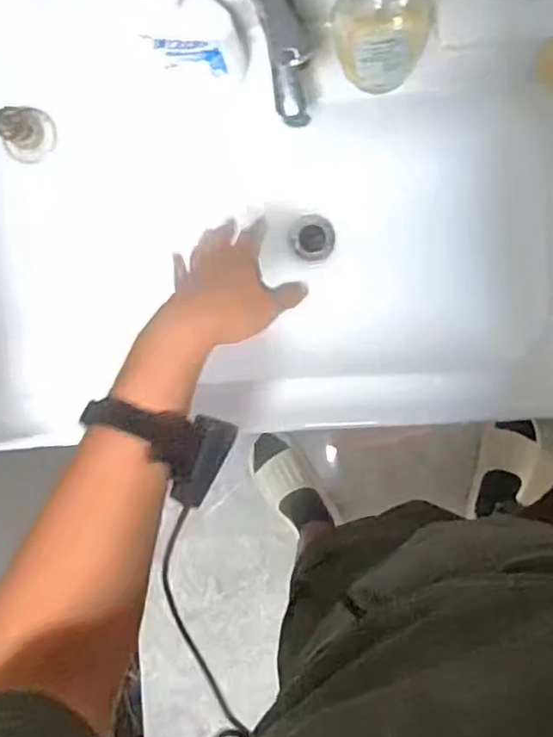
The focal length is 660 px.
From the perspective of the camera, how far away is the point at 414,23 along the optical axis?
650 millimetres

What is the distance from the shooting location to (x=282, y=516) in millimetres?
1475

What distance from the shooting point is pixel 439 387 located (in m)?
0.766

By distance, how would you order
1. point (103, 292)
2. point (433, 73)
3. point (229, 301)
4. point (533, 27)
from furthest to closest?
point (103, 292), point (433, 73), point (533, 27), point (229, 301)

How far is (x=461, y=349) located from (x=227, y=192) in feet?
1.158

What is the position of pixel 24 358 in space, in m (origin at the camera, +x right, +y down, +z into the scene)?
(-0.292, -0.009, 0.800)

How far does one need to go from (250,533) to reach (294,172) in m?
0.907

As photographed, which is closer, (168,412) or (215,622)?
(168,412)

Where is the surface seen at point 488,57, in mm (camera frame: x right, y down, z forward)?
(227, -330, 701)

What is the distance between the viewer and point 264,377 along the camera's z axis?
0.772 m

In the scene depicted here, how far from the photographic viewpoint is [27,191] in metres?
0.788

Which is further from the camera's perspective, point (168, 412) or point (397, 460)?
point (397, 460)

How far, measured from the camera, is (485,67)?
71.2cm

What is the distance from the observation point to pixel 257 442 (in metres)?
1.480

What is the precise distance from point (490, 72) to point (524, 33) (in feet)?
0.166

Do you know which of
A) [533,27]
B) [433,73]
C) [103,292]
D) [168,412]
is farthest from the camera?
[103,292]

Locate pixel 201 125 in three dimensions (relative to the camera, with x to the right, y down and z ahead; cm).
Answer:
(-8.8, -29.2, 82.4)

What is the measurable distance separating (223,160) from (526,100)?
1.193 feet

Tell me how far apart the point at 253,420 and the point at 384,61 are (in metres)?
0.402

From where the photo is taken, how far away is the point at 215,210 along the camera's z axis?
0.854 meters

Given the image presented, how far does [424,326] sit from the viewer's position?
30.13 inches

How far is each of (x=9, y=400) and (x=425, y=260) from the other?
0.521 meters
